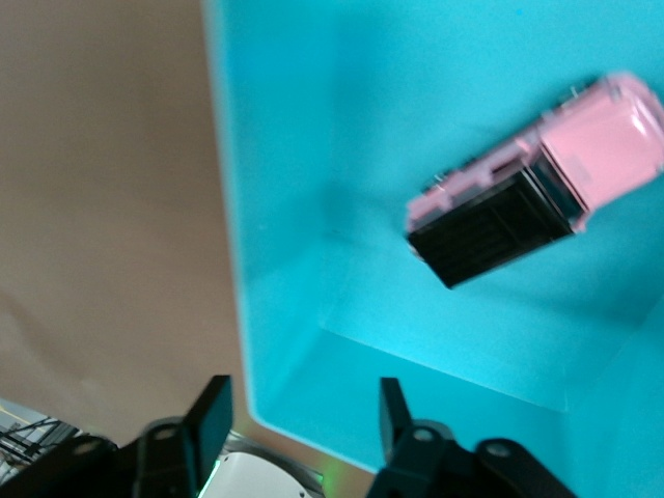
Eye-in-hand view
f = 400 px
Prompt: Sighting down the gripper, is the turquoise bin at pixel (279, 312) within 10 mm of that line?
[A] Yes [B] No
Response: [B]

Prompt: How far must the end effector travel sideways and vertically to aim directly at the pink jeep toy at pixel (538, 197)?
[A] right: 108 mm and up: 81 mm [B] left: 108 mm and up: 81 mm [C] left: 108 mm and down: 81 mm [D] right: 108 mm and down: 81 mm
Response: [A]

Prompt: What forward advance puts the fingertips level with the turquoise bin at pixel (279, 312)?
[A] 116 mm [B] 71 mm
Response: [A]

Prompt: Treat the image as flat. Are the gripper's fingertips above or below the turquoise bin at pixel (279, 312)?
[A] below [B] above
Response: [A]

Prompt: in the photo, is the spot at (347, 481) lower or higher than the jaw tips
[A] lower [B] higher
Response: [A]

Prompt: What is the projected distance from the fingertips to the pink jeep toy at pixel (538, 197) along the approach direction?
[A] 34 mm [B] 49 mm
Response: [A]

